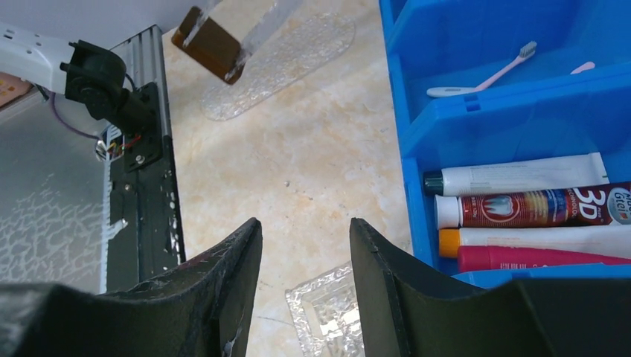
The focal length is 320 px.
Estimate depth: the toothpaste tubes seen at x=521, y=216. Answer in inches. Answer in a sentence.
The estimated depth of the toothpaste tubes seen at x=521, y=216 from the camera is 11.6 inches.
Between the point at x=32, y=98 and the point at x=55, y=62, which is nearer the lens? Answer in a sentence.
Comparing the point at x=55, y=62 with the point at x=32, y=98, the nearer to the camera is the point at x=55, y=62.
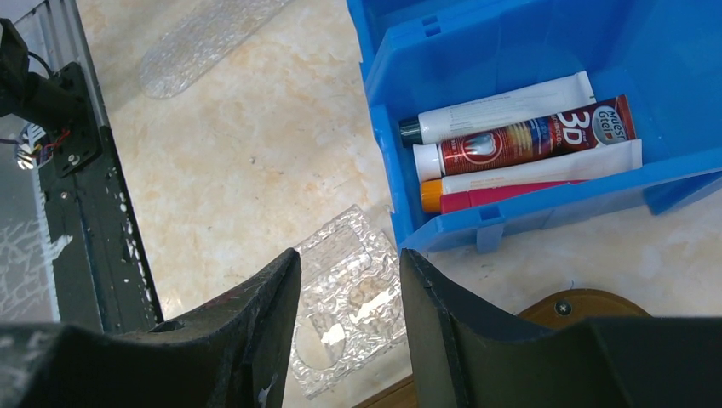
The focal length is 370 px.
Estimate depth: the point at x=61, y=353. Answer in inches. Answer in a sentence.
The estimated depth of the point at x=61, y=353 from the camera is 1.3 inches.
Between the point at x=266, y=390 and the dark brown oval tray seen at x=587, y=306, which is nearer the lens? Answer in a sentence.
Comparing the dark brown oval tray seen at x=587, y=306 with the point at x=266, y=390, the nearer to the camera is the point at x=266, y=390.
